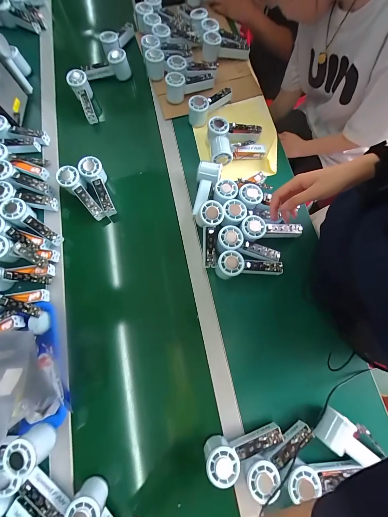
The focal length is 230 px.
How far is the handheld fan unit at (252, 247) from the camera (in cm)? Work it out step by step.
Edges: (215, 240), (280, 252)
Physical size ≈ 15.3 cm
Apparent size = sqrt((280 - 215)^2 + (252 - 240)^2) = 66 px
Depth = focal length * physical size / apparent size = 230 * 15.3 / 66 = 53.3 cm
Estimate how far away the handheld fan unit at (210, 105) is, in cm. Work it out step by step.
Edges: (188, 110), (231, 100)
Physical size ≈ 13.1 cm
Apparent size = sqrt((231 - 188)^2 + (110 - 100)^2) = 44 px
Depth = focal length * physical size / apparent size = 230 * 13.1 / 44 = 68.5 cm
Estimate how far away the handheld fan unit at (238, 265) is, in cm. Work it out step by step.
Edges: (215, 269), (282, 263)
Physical size ≈ 15.7 cm
Apparent size = sqrt((282 - 215)^2 + (269 - 263)^2) = 67 px
Depth = focal length * physical size / apparent size = 230 * 15.7 / 67 = 53.9 cm
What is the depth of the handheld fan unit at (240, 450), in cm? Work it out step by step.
Edges: (209, 481), (274, 422)
Physical size ≈ 16.2 cm
Apparent size = sqrt((274 - 209)^2 + (481 - 422)^2) = 88 px
Depth = focal length * physical size / apparent size = 230 * 16.2 / 88 = 42.3 cm
